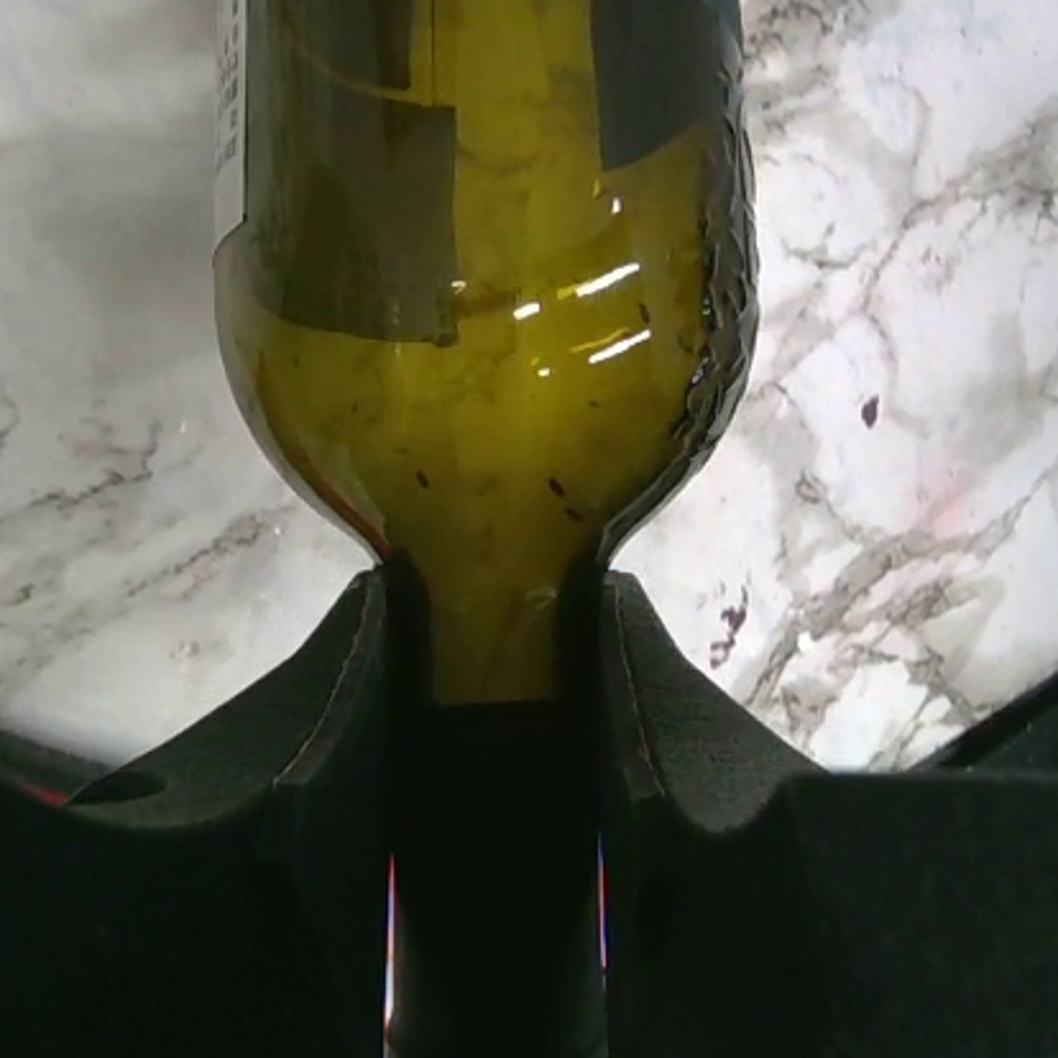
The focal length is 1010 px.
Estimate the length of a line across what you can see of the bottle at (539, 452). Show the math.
Actual size ≈ 5.6 cm
Endpoints: (267, 452), (709, 452)
Size in pixels = 709 - 267 = 442 px
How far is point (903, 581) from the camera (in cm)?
34.4
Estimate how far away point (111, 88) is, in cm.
19.2
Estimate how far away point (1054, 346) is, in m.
0.362
